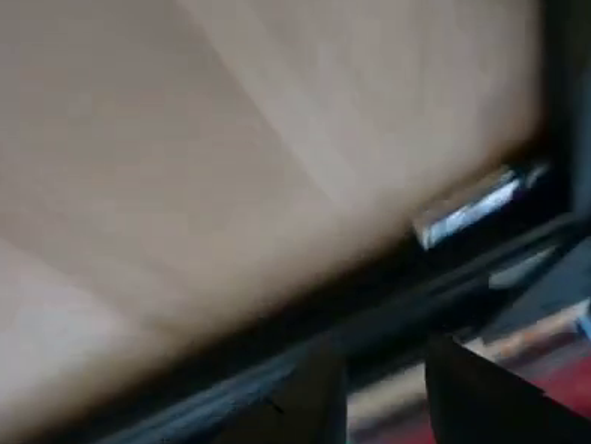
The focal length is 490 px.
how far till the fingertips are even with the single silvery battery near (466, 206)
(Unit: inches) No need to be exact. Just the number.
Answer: 2
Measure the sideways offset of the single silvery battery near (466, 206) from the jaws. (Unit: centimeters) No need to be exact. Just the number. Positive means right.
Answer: 3
